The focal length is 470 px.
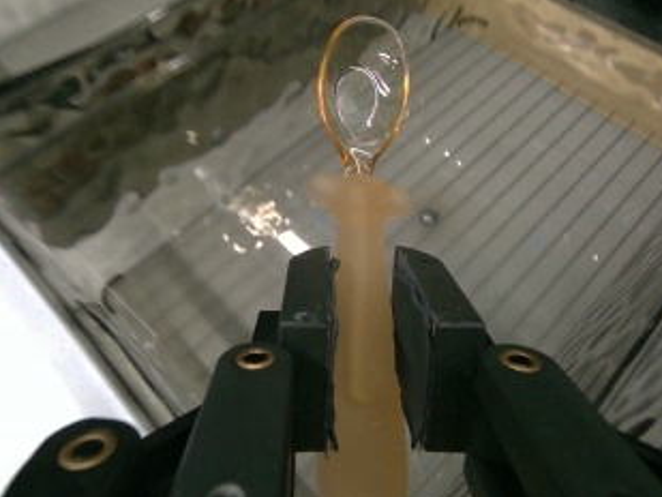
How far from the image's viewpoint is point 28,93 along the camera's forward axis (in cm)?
14.9

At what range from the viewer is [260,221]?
0.208 meters

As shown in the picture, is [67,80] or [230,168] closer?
[67,80]

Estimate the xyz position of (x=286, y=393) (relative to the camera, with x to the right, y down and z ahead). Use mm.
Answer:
(-6, 19, 61)

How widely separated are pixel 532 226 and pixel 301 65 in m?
0.124

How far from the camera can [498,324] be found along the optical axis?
0.186 meters

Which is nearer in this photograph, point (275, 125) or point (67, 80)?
point (67, 80)

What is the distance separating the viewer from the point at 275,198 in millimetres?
214

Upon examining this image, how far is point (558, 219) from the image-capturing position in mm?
208

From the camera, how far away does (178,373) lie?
177 millimetres

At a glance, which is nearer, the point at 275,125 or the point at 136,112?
the point at 136,112

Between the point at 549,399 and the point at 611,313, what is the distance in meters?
0.153

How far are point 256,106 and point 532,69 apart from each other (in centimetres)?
15.3

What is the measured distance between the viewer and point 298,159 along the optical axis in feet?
0.734

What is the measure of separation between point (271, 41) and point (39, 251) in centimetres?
11.5

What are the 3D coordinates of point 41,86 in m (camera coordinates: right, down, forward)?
(-0.096, -0.053, 0.150)

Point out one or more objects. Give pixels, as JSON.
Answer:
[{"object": "translucent amber plastic spoon", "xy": [360, 155]}]

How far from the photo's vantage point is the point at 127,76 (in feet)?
0.536
